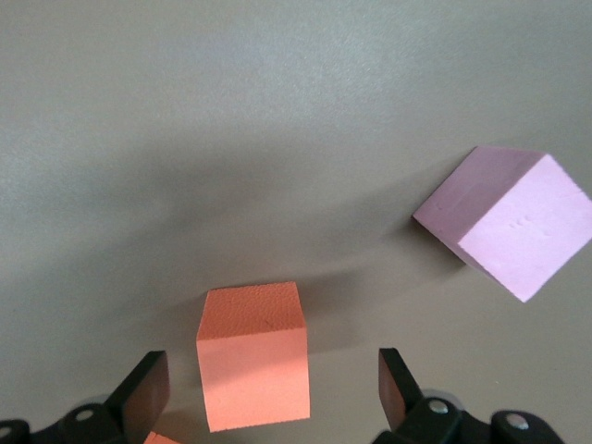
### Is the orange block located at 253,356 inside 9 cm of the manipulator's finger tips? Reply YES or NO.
YES

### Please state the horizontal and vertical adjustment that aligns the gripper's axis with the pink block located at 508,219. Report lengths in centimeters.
right: 12.0 cm, up: 5.9 cm

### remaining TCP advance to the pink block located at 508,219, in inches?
1.0 in

